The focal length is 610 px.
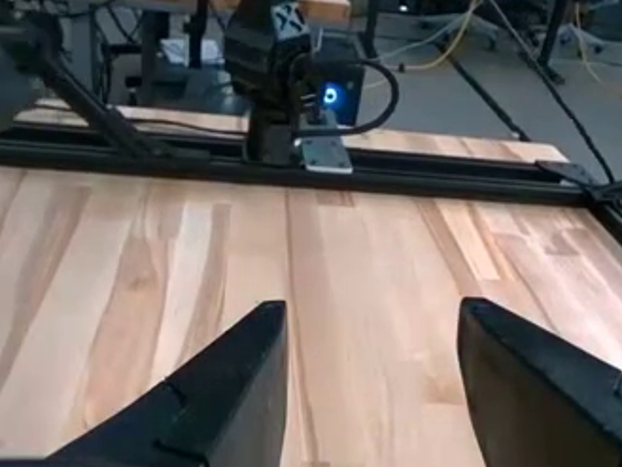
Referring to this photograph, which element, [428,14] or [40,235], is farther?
[428,14]

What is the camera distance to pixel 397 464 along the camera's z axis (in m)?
0.367

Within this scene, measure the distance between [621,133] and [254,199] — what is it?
12.294 feet

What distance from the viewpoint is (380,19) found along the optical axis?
16.221 feet

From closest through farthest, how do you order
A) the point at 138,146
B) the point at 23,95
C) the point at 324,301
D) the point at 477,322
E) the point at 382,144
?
1. the point at 477,322
2. the point at 23,95
3. the point at 324,301
4. the point at 138,146
5. the point at 382,144

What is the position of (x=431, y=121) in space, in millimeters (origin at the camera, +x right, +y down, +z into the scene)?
(679, -626, 3437)

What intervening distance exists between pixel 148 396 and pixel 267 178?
0.584 meters

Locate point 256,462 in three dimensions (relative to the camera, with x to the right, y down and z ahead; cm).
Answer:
(-0.7, 2.9, 7.8)

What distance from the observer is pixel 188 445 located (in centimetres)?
6.1

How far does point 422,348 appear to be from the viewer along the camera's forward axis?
45.9 cm

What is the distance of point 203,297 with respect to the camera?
1.572ft

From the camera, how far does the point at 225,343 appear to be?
88 mm

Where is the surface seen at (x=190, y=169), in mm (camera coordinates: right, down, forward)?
(-124, -66, 636)

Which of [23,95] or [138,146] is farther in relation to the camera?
[138,146]

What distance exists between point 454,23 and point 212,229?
4.833m

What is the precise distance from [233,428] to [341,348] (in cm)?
38.8

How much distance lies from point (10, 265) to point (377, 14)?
4.520 m

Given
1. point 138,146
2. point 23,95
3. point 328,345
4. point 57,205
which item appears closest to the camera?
point 23,95

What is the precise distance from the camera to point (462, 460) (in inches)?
14.75

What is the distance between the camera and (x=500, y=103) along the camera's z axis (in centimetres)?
391.3

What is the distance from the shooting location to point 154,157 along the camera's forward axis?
62.9 cm

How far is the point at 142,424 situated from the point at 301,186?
1.965ft

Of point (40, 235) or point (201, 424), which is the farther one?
point (40, 235)
